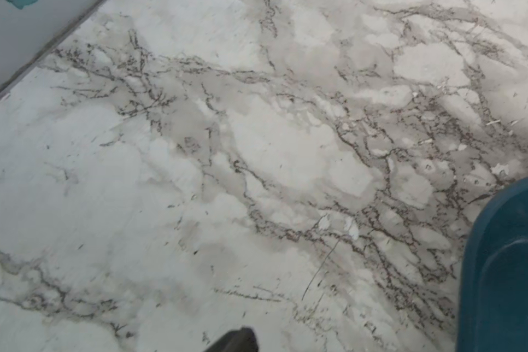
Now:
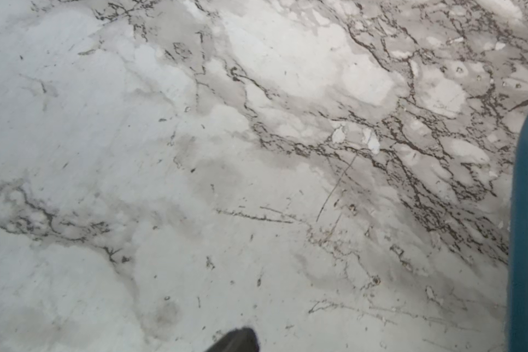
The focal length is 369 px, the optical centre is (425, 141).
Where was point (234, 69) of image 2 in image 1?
[236, 162]
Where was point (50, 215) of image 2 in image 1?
[63, 293]
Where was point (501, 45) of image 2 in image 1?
[463, 146]
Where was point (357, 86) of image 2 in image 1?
[342, 179]
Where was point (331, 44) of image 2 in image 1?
[321, 142]
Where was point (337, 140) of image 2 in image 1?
[323, 227]
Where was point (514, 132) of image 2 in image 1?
[471, 223]
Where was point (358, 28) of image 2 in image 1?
[345, 129]
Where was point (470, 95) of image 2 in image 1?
[436, 189]
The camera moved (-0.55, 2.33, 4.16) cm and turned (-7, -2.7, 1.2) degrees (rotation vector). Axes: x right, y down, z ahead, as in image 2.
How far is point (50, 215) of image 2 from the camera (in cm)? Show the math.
In image 1: (63, 293)
Lens distortion: small, but non-square pixels can throw off triangulation
Depth by eye ≈ 18.2 cm
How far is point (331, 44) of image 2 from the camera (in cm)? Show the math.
In image 1: (321, 142)
Lens distortion: small, but non-square pixels can throw off triangulation
Depth by eye ≈ 21.1 cm
